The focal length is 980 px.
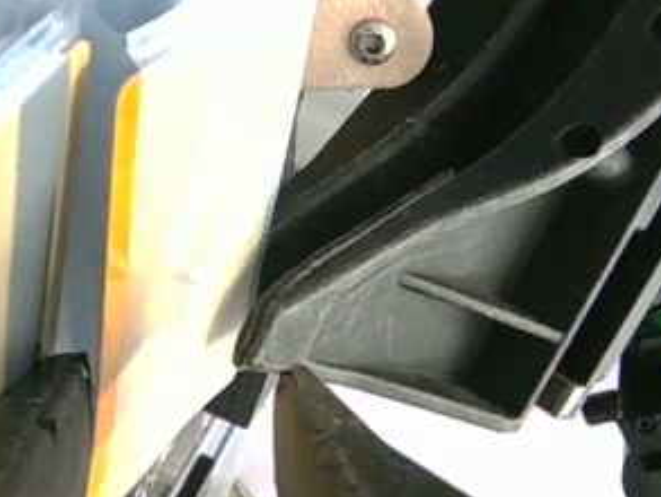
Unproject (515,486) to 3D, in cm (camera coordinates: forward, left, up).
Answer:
(75.6, -13.6, -17.9)

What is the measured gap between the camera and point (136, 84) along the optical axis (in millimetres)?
120

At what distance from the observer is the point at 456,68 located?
224mm

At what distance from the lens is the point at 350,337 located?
7.60 inches

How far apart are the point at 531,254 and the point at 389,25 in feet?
0.192

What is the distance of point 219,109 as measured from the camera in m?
0.151

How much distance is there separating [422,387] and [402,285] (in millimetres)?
29

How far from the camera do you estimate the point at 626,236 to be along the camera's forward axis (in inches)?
8.57

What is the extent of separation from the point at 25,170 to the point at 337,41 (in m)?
0.119

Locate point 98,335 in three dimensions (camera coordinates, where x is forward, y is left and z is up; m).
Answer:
(0.138, 0.034, -0.013)

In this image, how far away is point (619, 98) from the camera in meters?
0.207

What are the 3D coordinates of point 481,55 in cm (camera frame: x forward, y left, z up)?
(22.4, -3.3, 4.3)

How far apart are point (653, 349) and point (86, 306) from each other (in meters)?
0.236

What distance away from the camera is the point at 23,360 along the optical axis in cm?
11.9

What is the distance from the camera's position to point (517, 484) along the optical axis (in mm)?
755

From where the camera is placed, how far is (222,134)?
15.6 centimetres

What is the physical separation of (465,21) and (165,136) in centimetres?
11.3
